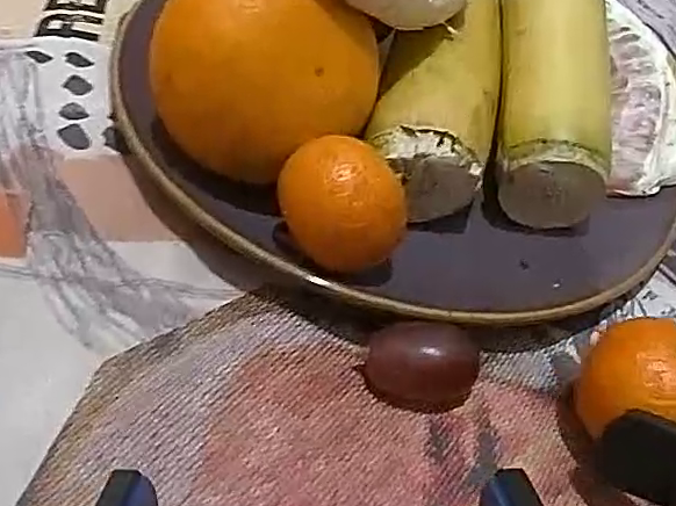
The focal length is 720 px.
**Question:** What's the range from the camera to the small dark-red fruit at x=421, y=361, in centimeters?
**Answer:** 16.2 cm

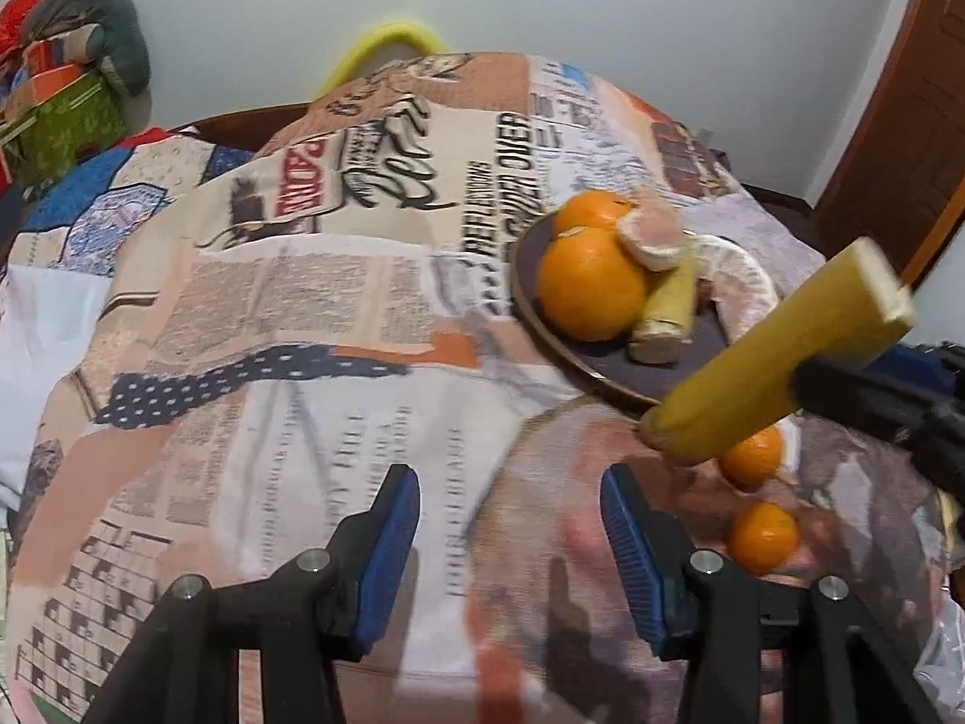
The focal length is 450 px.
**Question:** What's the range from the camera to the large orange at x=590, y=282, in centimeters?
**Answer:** 22.6 cm

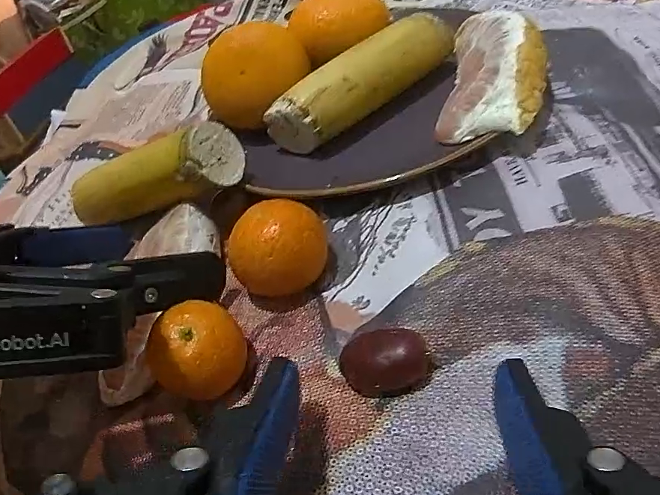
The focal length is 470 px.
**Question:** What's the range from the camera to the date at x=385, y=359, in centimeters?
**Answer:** 13.0 cm

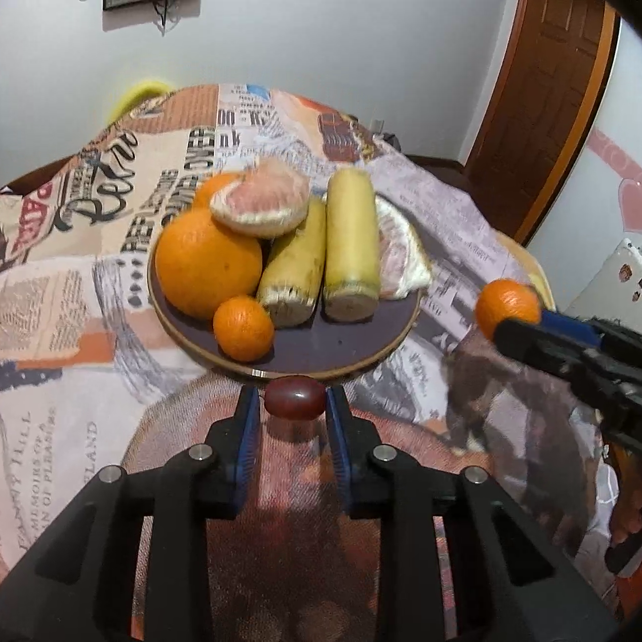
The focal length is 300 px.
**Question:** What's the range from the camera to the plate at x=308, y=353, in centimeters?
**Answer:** 17.4 cm

